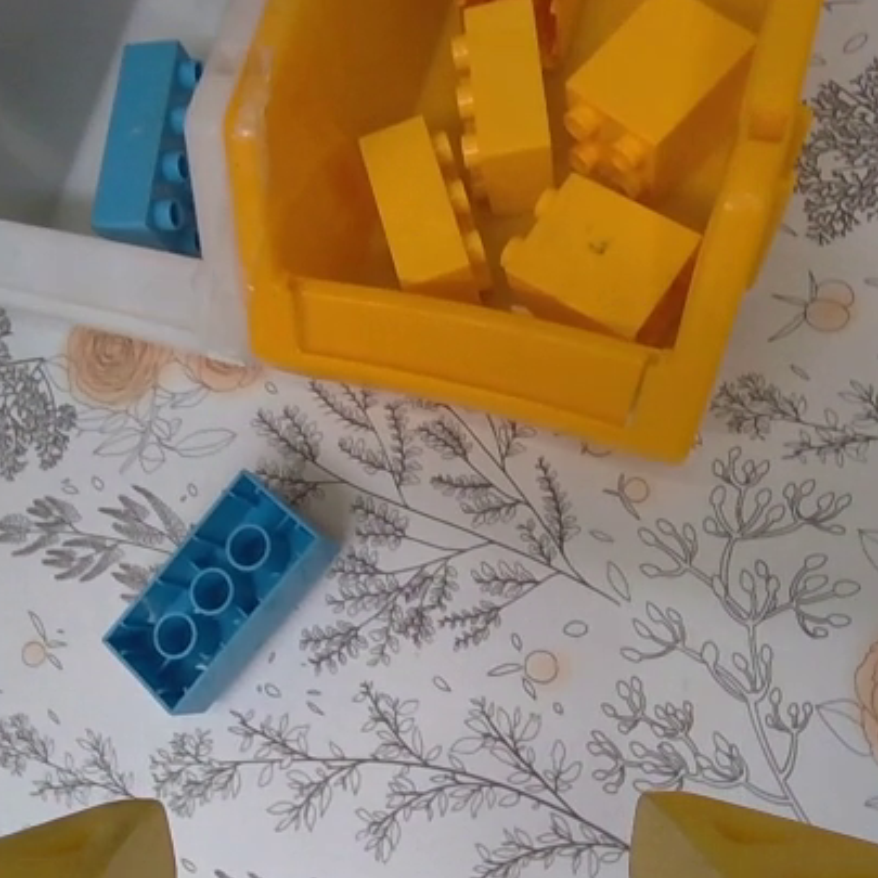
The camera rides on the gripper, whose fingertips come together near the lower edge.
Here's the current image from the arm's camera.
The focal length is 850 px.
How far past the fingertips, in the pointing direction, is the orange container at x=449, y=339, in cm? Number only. 14.0
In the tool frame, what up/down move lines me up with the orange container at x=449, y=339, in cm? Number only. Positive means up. +2.2
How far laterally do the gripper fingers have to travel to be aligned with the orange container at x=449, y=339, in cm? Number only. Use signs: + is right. +1.4
